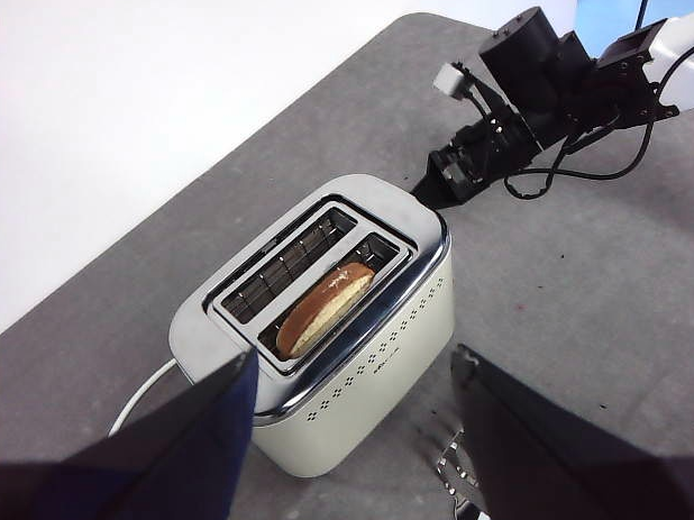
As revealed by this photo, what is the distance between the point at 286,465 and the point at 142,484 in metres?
0.43

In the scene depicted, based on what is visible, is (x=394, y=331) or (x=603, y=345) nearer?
(x=394, y=331)

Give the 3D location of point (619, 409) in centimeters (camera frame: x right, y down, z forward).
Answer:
(26.9, 14.8, 50.2)

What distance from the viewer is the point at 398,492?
1.626 feet

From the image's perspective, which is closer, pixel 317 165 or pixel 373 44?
pixel 317 165

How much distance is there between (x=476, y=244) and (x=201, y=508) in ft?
1.95

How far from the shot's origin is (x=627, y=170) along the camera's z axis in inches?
26.04

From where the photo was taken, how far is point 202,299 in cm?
45.4

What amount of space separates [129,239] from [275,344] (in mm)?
463

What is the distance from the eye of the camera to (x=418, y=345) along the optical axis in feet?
1.59

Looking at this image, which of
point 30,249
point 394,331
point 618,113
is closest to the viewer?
point 394,331

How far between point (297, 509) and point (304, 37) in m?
0.71

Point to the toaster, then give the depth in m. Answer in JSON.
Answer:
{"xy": [359, 349], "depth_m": 0.402}

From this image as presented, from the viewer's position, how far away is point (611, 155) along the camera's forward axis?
0.70 m

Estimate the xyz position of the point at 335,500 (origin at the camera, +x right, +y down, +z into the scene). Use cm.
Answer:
(-1.1, 23.6, 50.2)

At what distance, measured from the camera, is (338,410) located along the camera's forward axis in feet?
1.42

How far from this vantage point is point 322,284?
17.19 inches

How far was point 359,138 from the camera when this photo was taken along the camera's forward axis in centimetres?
81.0
